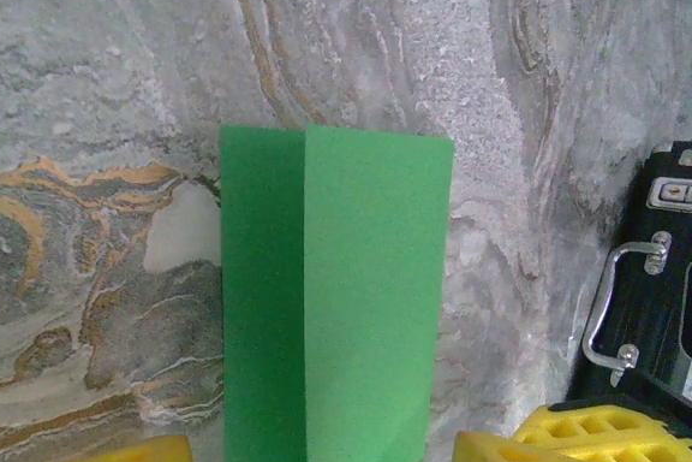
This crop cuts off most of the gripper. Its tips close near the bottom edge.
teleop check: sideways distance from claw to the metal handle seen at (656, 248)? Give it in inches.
10.5 inches right
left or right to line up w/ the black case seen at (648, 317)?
right
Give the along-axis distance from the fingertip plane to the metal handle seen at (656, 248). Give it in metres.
0.279 metres
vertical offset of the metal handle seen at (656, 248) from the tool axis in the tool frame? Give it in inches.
2.5 inches down
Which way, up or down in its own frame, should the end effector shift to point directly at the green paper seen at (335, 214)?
up
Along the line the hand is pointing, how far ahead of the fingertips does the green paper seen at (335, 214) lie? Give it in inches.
1.3 inches
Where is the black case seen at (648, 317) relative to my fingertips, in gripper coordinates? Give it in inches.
10.2 inches right, 4.4 inches down, 10.0 inches forward
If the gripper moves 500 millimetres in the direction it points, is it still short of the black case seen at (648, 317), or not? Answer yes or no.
no
